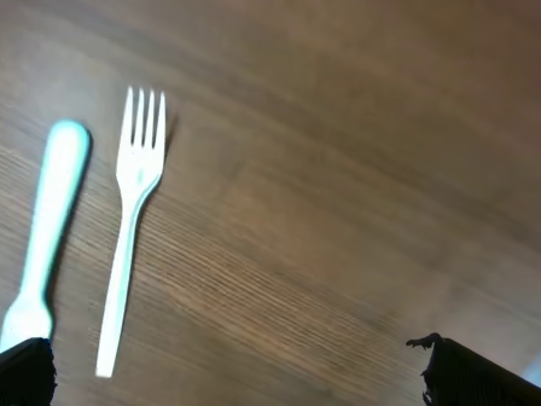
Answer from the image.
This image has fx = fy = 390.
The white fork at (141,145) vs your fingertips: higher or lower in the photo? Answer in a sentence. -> The white fork at (141,145) is higher in the photo.
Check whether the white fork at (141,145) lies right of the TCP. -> No.
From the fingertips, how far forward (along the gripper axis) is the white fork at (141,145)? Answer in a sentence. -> Only counting the approach direction, the white fork at (141,145) is forward of the fingertip plane by 0.161 metres.
